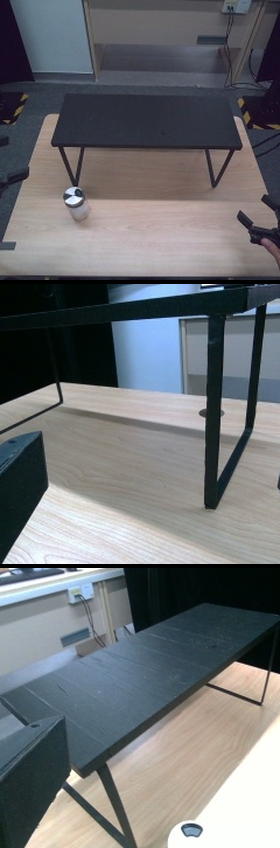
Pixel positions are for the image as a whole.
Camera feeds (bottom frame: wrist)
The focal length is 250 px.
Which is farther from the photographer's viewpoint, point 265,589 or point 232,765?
point 265,589

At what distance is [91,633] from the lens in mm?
2046

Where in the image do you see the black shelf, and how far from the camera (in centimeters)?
[146, 667], 41.3 centimeters

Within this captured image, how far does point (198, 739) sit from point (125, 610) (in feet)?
5.904

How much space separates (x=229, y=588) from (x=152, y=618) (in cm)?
55.6

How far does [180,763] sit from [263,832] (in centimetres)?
20.2

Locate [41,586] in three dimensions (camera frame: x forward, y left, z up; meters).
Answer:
(1.631, 0.618, 0.769)

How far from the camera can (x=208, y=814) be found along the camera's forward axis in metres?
0.410

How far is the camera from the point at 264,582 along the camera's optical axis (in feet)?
4.115

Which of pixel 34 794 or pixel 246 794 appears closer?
pixel 34 794

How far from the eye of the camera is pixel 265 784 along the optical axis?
44.5cm

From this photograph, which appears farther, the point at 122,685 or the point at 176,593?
the point at 176,593

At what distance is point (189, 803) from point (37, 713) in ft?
0.991

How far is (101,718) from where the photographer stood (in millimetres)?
322

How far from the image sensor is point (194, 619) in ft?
1.810

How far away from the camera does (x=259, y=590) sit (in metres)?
1.290

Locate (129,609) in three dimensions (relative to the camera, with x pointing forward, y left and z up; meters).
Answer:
(2.140, 0.090, 0.833)

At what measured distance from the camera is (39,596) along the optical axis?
1.653 meters
